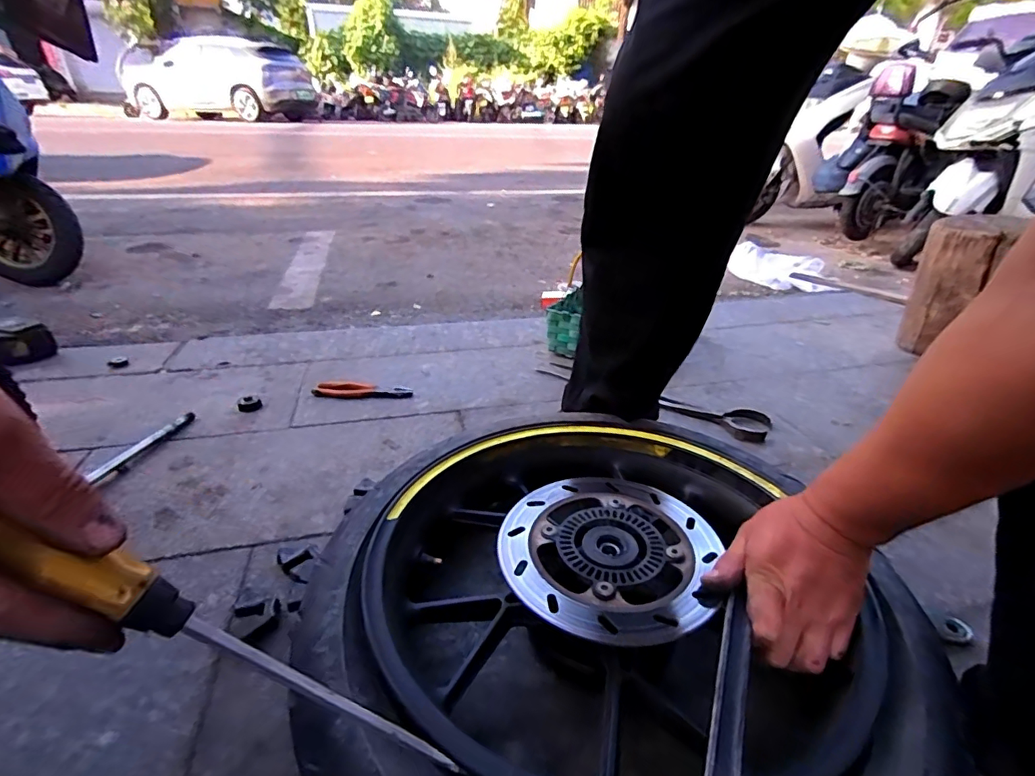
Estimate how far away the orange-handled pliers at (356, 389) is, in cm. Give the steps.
Edge pixels: (311, 390), (410, 390)
Physical span parallel to the image plane ≈ 20.2 cm
Span in the image = 410 - 311 = 99 px
Focal length ≈ 500 px
Depth = focal length * physical span / span in the image = 500 * 20.2 / 99 = 102.0 cm
